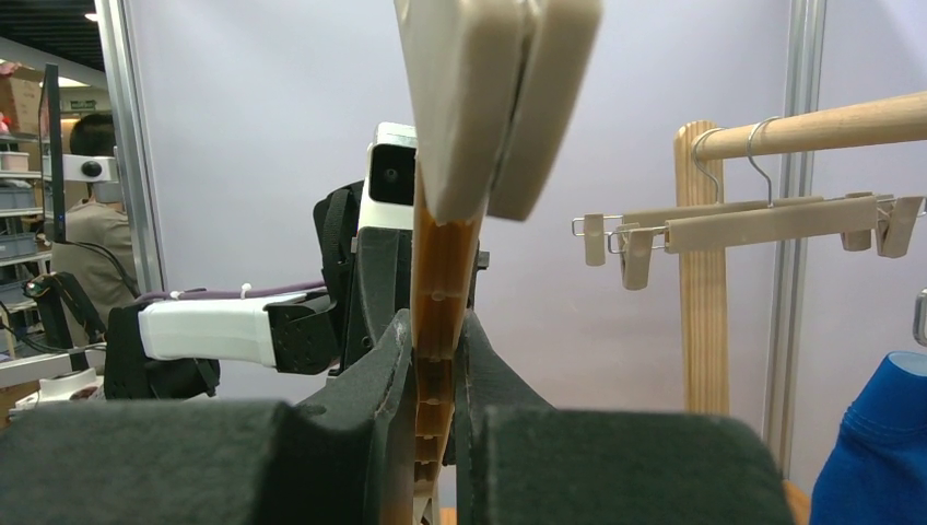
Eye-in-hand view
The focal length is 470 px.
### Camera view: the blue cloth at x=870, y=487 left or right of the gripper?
right

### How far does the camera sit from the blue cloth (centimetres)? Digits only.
16.4

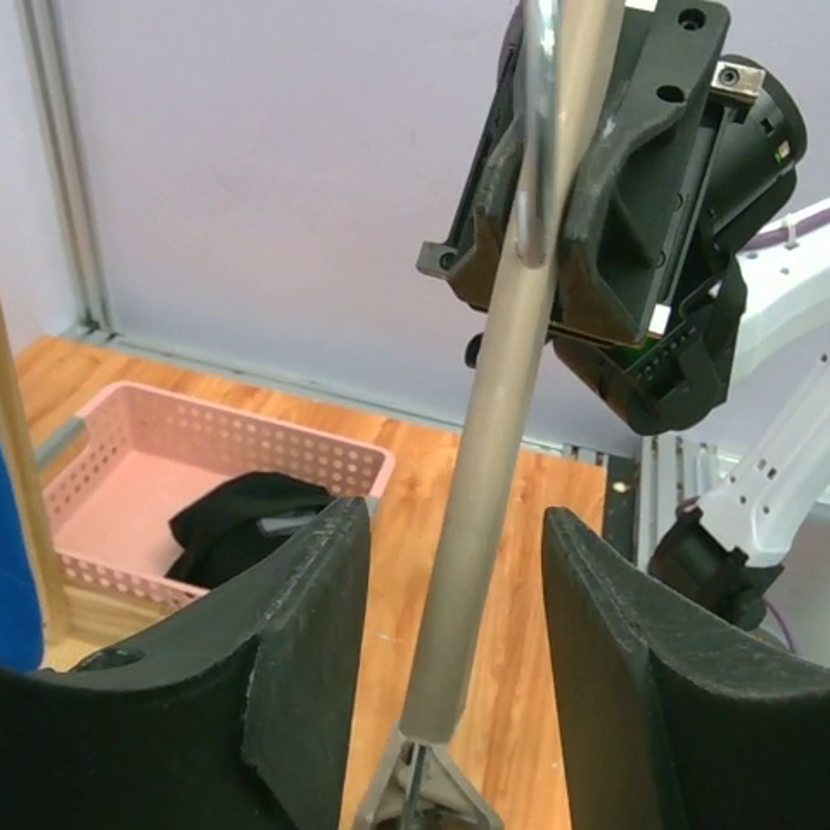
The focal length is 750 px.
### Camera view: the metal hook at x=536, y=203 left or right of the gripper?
right

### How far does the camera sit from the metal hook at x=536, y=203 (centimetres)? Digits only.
14.1

